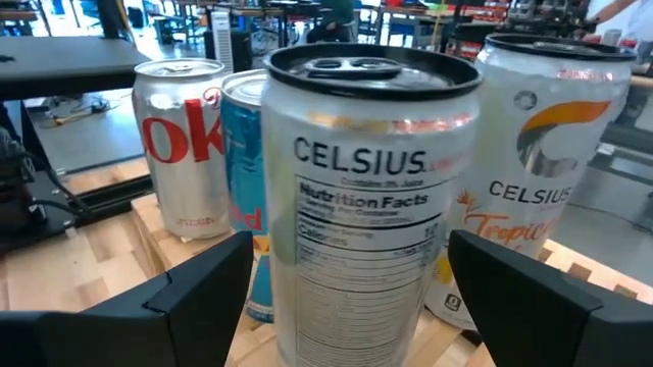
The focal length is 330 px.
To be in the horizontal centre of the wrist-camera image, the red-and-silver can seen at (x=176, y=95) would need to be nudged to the right.
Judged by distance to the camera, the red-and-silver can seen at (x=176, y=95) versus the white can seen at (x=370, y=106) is farther.
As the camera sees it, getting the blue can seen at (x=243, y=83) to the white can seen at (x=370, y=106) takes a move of 4.6 cm to the right, 2.9 cm down and 7.7 cm back.
